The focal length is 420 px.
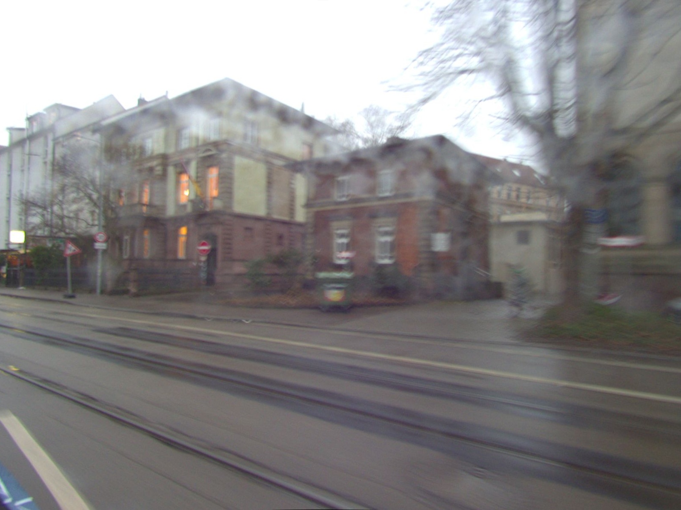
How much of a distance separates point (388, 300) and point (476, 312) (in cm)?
360

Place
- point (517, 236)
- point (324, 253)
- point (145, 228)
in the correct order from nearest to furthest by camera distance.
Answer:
point (324, 253) < point (145, 228) < point (517, 236)

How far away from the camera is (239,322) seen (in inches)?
526

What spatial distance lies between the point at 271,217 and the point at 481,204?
14.1 m

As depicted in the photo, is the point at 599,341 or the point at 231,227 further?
the point at 231,227

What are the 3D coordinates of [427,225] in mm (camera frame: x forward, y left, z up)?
(19728, -3999, 1331)

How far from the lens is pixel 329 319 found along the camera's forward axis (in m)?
14.8

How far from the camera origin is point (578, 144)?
421 inches

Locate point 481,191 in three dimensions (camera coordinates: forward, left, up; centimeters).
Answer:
(2607, -852, 373)

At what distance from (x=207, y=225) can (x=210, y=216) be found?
0.69 meters

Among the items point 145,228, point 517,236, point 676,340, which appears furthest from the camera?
point 517,236

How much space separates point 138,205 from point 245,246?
8.39 meters

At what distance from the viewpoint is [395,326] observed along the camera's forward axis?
40.1 ft

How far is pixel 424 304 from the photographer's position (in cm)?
1779

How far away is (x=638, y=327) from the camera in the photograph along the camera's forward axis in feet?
31.4

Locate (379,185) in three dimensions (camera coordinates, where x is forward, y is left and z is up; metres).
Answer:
(21.52, -1.93, 3.43)

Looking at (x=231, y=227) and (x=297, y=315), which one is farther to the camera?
(x=231, y=227)

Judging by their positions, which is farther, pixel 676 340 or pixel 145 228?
pixel 145 228

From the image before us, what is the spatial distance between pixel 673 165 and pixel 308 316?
44.9 ft

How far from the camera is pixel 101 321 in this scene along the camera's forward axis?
12211 mm

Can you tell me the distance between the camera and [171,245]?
30.3m

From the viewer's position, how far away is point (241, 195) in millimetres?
27885

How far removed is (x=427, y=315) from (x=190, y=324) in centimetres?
767
